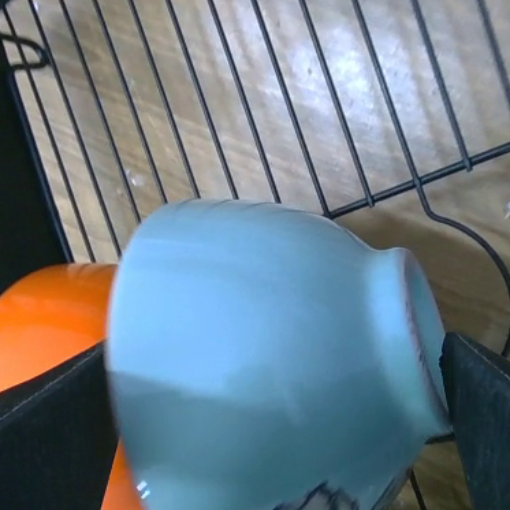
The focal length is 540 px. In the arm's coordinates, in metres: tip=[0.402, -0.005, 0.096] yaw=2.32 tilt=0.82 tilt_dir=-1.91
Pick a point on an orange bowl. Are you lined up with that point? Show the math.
Orange bowl: pixel (49, 316)
Spot straight below the gripper: (285, 346)
Error right in the picture ~ -0.077 m
Error up in the picture ~ 0.004 m
Picture right, in the arm's axes = (cos(yaw), sin(yaw)) = (cos(2.32), sin(2.32)) = (-0.681, 0.732)
Picture up, in the arm's axes = (-sin(yaw), cos(yaw)) = (-0.732, -0.681)
Move = error right * picture right + error up * picture up = -0.077 * (-0.681, 0.732) + 0.004 * (-0.732, -0.681) = (0.050, -0.059) m
Goal = tip + move = (0.402, -0.005) + (0.050, -0.059) = (0.452, -0.064) m
Distance to move = sqrt(0.050**2 + (-0.059)**2) = 0.077 m
Lined up (within 0.02 m)? 0.077 >= 0.02, so no
